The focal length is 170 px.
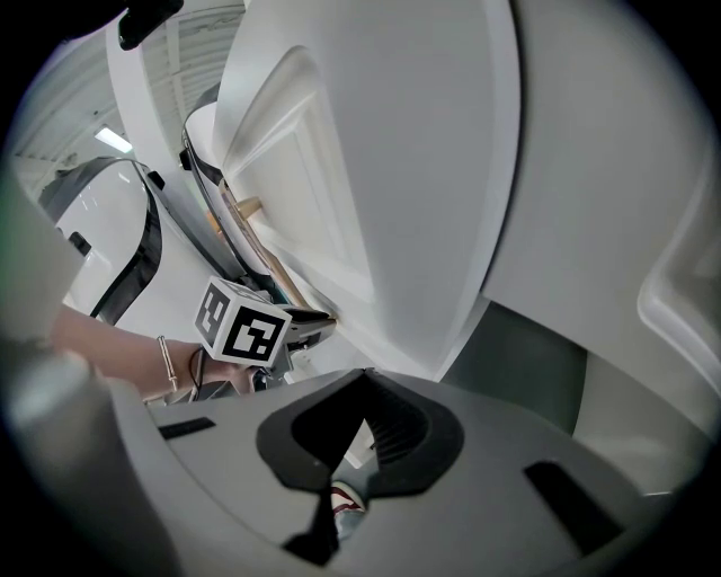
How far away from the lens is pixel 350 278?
112mm

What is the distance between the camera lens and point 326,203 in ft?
0.25

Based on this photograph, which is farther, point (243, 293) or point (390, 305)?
point (243, 293)

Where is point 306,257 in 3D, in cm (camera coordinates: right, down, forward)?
(-5.3, -2.8, 14.9)

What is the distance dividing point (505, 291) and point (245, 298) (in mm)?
179

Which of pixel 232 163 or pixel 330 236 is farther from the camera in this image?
pixel 232 163

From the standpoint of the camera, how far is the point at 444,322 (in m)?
0.07

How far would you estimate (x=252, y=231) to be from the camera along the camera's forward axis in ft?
1.03

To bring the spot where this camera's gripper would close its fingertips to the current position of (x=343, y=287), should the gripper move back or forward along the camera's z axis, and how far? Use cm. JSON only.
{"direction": "forward", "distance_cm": 2.7}

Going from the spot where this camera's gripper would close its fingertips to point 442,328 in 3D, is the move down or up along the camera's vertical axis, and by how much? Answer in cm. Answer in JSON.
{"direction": "up", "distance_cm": 3.4}

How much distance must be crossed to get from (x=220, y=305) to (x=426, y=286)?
17.2cm

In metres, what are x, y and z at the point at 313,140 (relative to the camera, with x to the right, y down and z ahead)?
(-0.020, -0.057, 0.052)

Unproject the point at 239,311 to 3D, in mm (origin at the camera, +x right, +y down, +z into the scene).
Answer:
(-113, 21, 131)

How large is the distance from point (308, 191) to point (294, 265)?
14.2 centimetres

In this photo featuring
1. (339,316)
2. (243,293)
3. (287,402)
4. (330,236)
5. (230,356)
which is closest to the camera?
(287,402)

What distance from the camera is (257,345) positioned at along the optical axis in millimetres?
150

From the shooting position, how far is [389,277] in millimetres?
82

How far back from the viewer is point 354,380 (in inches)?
3.65

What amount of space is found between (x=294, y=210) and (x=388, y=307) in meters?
0.09

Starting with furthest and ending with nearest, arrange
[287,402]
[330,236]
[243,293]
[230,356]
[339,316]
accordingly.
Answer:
[339,316]
[243,293]
[230,356]
[330,236]
[287,402]

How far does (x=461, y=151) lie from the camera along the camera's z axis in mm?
27

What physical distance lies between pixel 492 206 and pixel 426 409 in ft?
0.25

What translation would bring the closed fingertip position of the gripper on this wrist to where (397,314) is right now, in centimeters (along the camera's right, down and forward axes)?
(2.7, -3.6, 0.1)

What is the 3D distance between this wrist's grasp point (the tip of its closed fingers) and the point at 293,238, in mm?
120

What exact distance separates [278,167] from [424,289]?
10.6cm

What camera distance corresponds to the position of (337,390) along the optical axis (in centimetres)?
7.9

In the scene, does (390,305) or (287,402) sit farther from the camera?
(390,305)
